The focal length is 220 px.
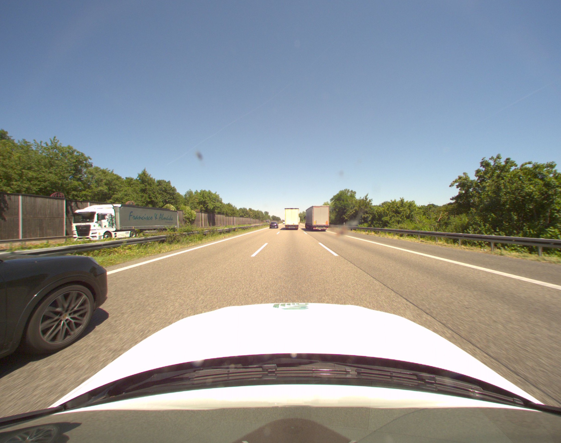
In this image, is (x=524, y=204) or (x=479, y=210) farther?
(x=479, y=210)

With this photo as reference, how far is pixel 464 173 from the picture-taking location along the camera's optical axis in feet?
61.5

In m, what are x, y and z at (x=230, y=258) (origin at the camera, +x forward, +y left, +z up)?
(9.23, 2.06, -1.53)

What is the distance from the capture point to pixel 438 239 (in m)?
17.1

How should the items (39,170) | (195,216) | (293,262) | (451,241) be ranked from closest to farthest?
(293,262) < (451,241) < (39,170) < (195,216)

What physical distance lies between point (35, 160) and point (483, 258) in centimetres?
4249

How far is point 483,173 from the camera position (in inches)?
666

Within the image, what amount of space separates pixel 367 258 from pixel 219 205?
76.1 meters

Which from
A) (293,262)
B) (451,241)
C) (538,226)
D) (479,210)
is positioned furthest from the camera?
(451,241)

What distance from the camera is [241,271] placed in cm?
678

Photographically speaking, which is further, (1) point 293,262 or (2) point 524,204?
(2) point 524,204

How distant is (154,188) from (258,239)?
129 feet

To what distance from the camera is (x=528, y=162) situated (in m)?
16.0

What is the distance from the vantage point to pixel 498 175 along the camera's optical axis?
1628 centimetres

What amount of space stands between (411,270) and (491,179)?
54.6ft

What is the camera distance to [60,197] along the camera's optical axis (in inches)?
1138

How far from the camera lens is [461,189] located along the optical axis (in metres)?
18.6

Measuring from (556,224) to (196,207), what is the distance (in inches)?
2919

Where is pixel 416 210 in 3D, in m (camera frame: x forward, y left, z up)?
(24.84, -15.74, 1.20)

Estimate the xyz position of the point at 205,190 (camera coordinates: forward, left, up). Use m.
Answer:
(77.77, 26.27, 10.53)

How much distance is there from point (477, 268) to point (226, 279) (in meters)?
7.52

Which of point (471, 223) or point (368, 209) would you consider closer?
point (471, 223)

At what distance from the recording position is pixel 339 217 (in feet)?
167
